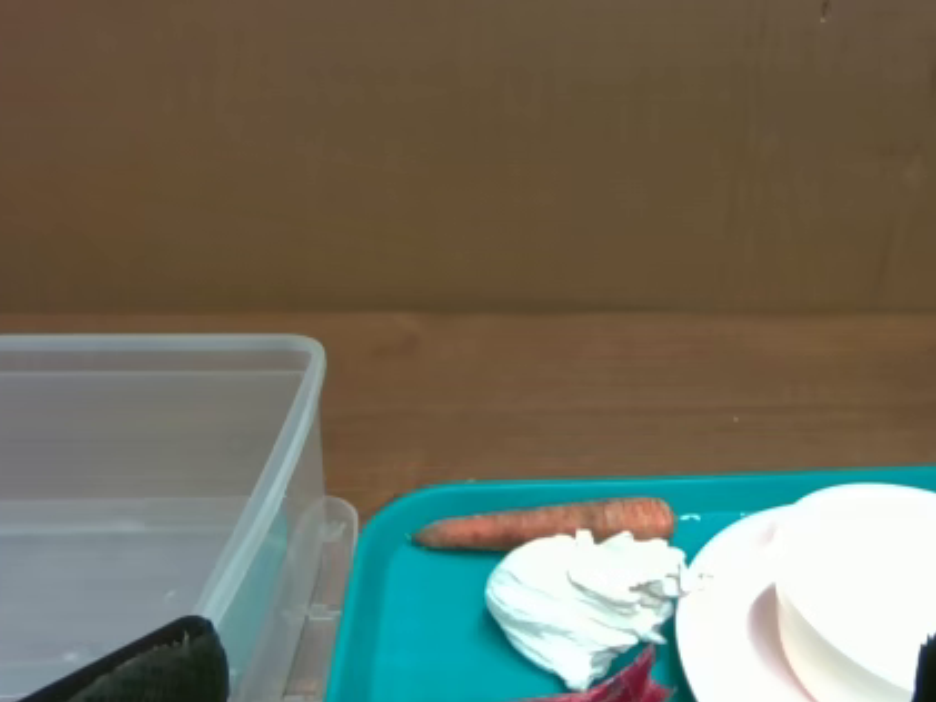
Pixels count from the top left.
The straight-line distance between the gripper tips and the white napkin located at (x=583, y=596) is 7.7 inches.
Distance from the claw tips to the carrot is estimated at 10.2 inches.
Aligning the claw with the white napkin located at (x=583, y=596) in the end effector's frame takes 0.2 inches right and 4.8 inches down.
